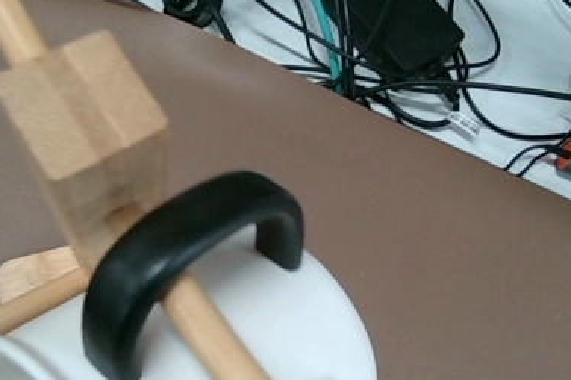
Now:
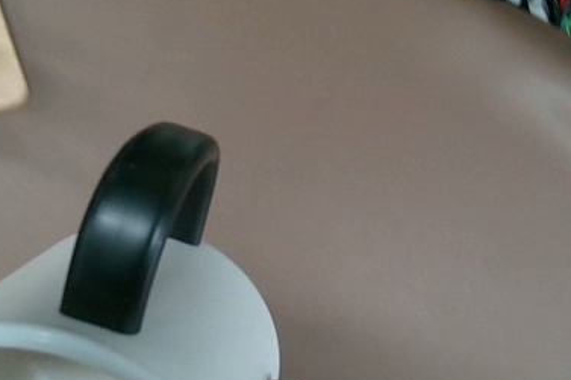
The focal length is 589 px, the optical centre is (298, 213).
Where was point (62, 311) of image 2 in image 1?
on the gripper
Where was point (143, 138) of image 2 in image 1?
moved
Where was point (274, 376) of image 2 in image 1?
moved
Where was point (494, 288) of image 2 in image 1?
out of view
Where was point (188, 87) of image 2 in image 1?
out of view
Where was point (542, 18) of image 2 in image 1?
out of view
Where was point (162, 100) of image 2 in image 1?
out of view
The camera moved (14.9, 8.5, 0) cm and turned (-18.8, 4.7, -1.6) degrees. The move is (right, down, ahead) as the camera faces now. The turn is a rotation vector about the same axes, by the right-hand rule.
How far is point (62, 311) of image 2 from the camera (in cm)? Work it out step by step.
Same point in image 1: it moves with the camera, so can't triangulate
Depth ~ 11.4 cm
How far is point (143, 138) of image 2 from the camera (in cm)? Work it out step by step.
Same point in image 1: it moved, so can't triangulate
Depth ~ 12.4 cm
